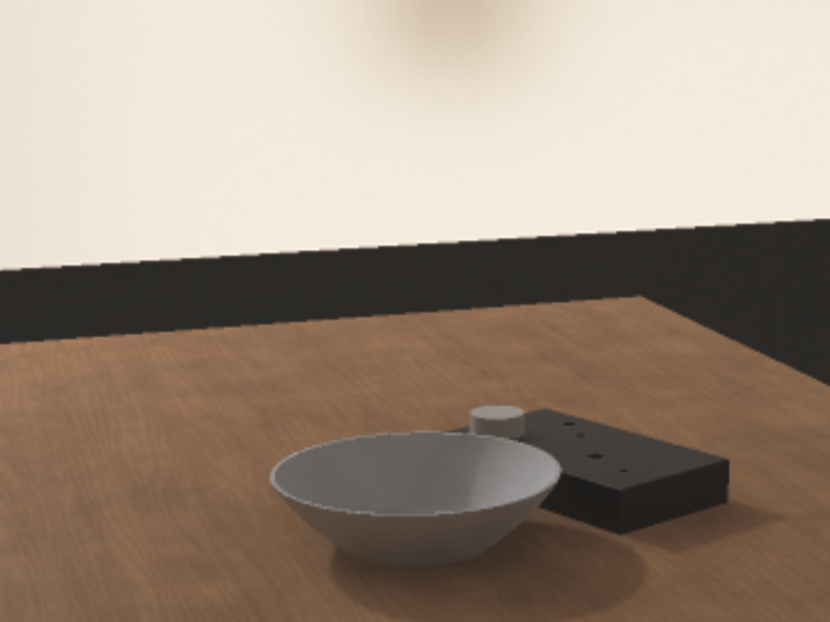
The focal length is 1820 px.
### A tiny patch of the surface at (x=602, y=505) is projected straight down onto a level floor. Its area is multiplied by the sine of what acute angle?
0 degrees.

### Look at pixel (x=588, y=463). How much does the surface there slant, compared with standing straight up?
90 degrees.

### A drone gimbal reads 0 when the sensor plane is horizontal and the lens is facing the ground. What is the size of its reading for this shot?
78 degrees.

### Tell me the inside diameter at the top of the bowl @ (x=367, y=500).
13.2 centimetres.

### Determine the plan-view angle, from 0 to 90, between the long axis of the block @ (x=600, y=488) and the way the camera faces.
38 degrees.

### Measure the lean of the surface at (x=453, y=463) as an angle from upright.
41 degrees.

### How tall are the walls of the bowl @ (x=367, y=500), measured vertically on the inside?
3.0 centimetres.

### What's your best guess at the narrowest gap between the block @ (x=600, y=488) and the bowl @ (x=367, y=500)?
1.3 centimetres.

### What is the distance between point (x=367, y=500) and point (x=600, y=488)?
11.6 centimetres.

